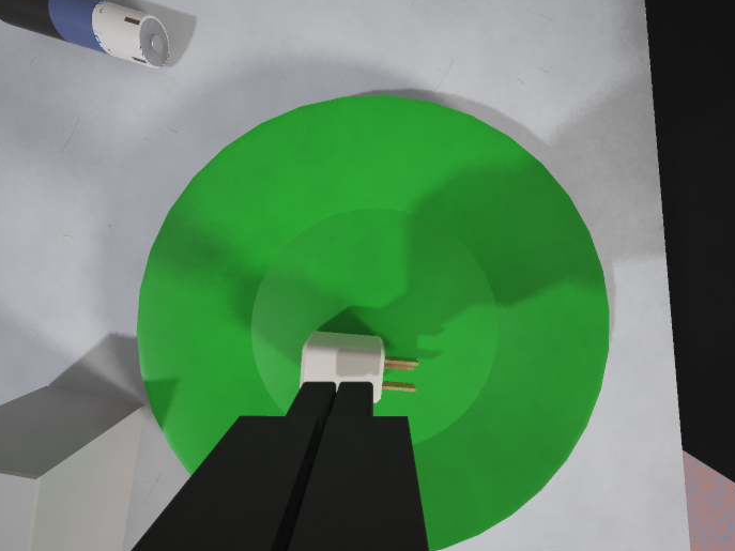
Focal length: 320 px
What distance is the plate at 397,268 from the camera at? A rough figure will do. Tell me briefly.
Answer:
Close to 17cm.
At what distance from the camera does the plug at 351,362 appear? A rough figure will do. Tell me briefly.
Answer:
14cm.
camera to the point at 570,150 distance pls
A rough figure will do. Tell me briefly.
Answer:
It's 17cm away.
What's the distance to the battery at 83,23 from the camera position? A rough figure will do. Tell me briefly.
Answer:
Close to 14cm.
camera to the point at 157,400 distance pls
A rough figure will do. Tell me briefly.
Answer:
I'd say 16cm.
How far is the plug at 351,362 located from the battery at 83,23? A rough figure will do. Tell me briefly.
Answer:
Just about 19cm.
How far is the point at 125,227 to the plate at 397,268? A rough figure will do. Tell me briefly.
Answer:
roughly 14cm
